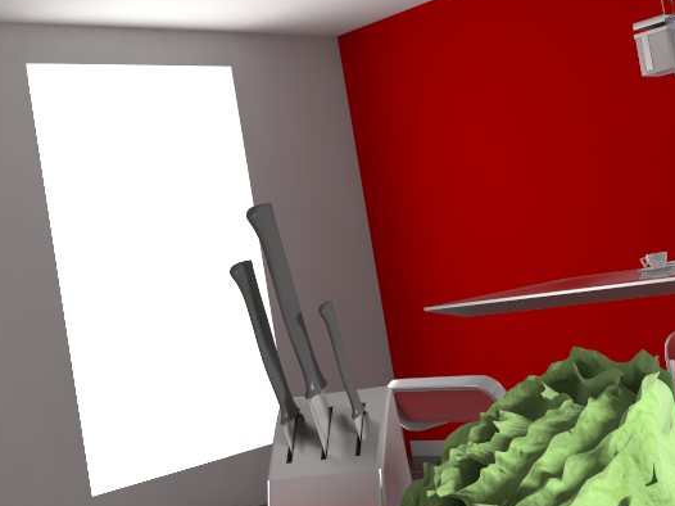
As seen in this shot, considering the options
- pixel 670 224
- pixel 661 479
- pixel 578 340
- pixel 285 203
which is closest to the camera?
pixel 661 479

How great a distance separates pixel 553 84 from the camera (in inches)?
234

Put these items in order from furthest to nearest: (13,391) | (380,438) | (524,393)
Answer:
(13,391)
(380,438)
(524,393)

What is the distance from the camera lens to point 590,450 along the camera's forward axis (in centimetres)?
61

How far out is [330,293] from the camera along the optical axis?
21.9ft

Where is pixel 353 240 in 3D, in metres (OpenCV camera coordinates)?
(0.10, -0.07, 6.87)

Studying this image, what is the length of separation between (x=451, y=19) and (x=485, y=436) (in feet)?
19.3

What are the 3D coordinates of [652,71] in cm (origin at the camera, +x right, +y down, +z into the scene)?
(91, -52, 330)

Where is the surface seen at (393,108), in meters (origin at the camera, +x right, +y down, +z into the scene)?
(0.33, -0.86, 6.74)

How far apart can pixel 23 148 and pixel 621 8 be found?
9.83 feet

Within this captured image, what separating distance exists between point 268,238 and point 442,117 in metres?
5.78

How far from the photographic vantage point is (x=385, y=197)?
6861mm

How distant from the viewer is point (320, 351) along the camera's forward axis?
21.5ft

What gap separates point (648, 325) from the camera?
5.72m

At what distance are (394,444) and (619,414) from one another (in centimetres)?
27

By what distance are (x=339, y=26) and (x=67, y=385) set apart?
2.72 m

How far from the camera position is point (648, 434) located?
595mm

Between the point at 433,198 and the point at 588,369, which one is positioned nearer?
the point at 588,369

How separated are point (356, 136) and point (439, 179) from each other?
2.29 ft

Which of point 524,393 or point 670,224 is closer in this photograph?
point 524,393

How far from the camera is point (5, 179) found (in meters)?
5.29

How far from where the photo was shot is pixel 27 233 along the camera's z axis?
5333 millimetres
